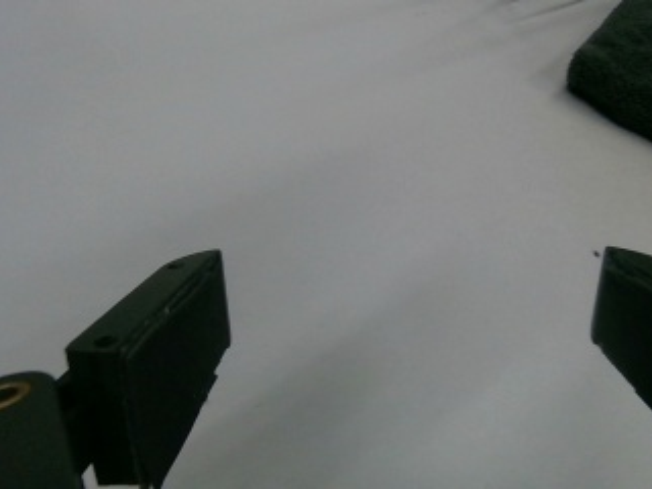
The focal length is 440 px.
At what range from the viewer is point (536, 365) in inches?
5.87

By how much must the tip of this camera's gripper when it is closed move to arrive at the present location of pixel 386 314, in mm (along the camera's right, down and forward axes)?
(2, 18, 47)

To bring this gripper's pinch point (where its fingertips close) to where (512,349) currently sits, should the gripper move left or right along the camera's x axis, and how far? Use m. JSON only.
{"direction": "right", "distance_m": 0.047}

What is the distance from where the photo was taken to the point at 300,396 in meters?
0.143

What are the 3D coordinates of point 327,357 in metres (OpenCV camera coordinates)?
(0.001, 0.038, 0.150)

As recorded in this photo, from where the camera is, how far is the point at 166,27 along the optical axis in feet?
0.851

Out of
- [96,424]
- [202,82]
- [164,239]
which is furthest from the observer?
[202,82]

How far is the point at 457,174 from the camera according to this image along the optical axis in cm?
20.1

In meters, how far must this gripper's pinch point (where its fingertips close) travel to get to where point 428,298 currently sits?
0.057

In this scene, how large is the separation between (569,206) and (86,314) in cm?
19.9

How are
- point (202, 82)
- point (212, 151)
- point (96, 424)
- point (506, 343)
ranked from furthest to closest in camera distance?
1. point (202, 82)
2. point (212, 151)
3. point (506, 343)
4. point (96, 424)

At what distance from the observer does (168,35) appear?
0.254 m

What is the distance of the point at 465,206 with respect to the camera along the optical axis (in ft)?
0.624

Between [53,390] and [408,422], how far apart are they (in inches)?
4.09

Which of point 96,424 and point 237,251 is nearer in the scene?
point 96,424

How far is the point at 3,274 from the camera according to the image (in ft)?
0.544

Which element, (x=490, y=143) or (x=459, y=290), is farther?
(x=490, y=143)

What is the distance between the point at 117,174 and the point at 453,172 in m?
0.147

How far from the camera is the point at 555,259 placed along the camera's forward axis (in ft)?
0.575

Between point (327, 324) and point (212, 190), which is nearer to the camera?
point (327, 324)

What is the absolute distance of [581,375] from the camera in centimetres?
14.7

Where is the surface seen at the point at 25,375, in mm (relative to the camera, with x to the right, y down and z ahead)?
(-44, 19, 68)

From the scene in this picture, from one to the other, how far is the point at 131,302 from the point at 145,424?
20mm

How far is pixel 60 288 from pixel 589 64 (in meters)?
0.272

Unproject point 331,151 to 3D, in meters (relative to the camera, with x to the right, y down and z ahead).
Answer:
(0.003, -0.043, 0.206)

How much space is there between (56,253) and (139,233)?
0.029 m

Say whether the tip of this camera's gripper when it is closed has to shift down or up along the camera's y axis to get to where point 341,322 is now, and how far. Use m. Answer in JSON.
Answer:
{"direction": "down", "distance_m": 0.020}
